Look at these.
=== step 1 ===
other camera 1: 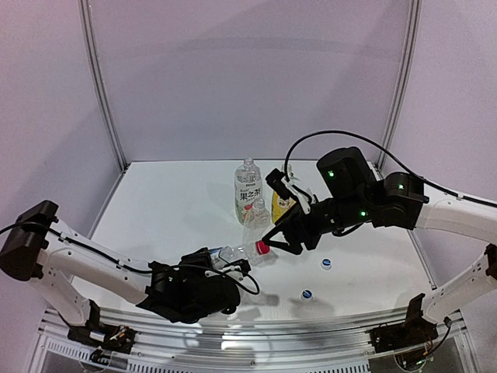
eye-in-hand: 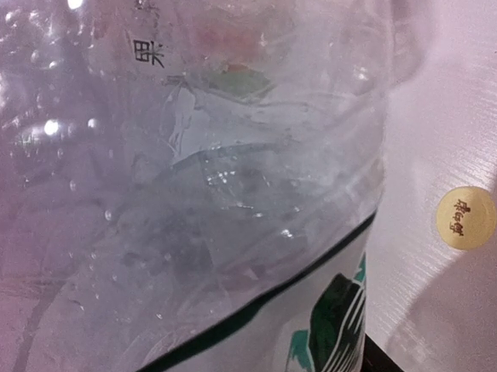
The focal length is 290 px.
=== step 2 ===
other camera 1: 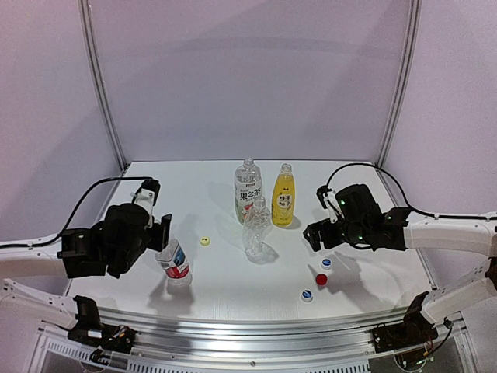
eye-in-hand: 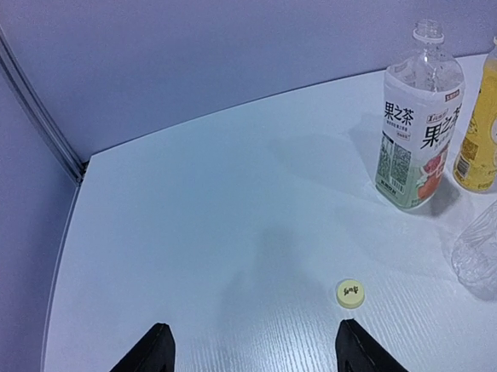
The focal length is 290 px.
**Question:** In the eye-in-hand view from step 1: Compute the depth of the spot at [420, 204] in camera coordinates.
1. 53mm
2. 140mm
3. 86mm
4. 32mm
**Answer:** 2

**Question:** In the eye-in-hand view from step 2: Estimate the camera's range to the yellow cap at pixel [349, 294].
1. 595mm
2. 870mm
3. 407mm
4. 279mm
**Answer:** 4

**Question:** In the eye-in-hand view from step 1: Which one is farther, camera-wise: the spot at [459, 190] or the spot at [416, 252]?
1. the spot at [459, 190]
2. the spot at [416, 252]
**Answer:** 2

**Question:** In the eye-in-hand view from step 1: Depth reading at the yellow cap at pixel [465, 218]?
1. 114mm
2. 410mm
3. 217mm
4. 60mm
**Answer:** 1

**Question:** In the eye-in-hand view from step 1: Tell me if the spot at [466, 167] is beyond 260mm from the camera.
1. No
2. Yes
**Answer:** 1

